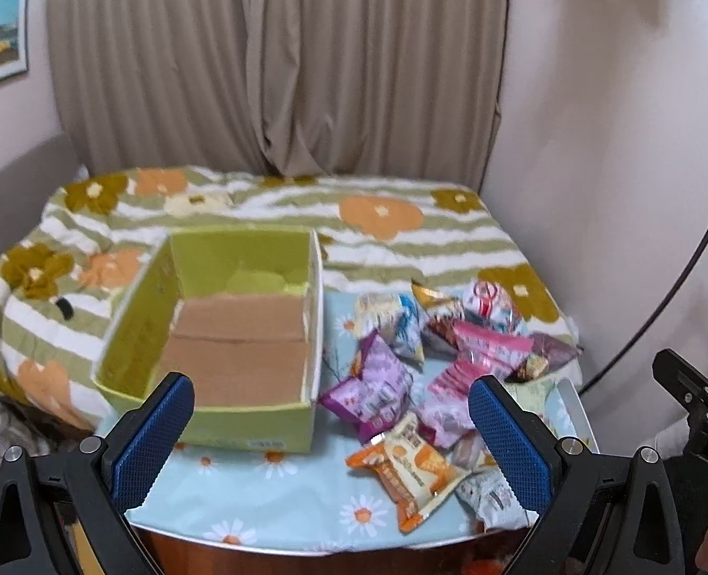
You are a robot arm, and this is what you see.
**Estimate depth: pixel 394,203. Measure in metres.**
Pixel 394,203 has a depth from the camera of 1.118 metres.

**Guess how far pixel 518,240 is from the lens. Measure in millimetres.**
Seen from the camera, pixel 518,240 lies at a depth of 1245 millimetres.

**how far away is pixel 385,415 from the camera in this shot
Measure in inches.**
The distance between the lens and pixel 385,415 is 13.0 inches.

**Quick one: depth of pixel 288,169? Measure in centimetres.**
In this image, the depth of pixel 288,169 is roughly 128.9 centimetres.

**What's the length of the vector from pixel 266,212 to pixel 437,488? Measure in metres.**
Between pixel 266,212 and pixel 437,488, the distance is 1.029 metres.

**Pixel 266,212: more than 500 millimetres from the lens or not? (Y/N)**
Y.

